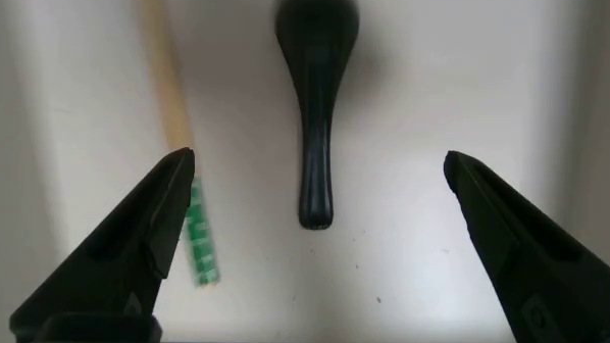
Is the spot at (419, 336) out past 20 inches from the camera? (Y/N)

N

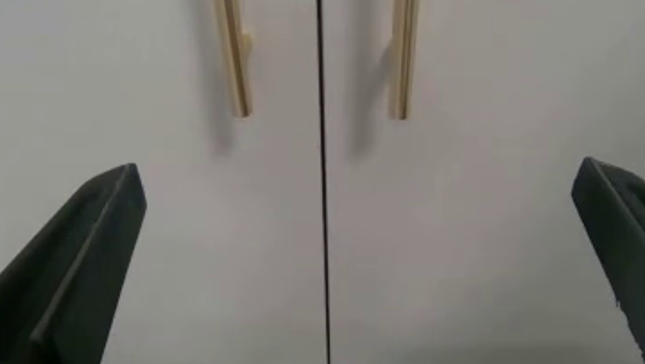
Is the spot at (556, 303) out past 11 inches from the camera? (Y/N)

Y

